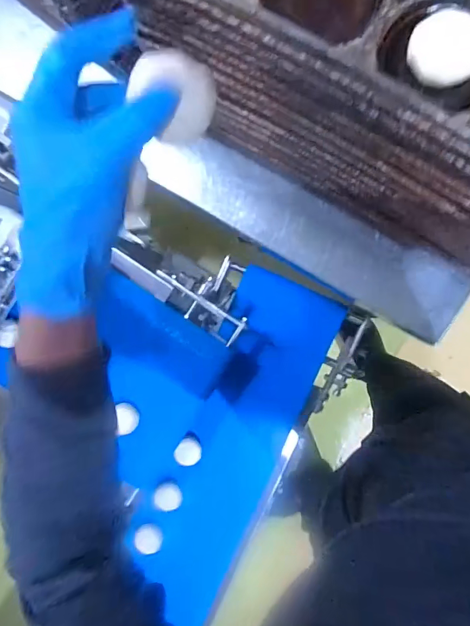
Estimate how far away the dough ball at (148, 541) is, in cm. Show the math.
Edge pixels: (147, 524), (147, 555)
Actual size ≈ 5.8 cm
Apparent size = 555 - 524 = 31 px
Focal length ≈ 420 px
Distance = focal length × actual size / apparent size = 420 × 5.8 / 31 = 78.6 cm
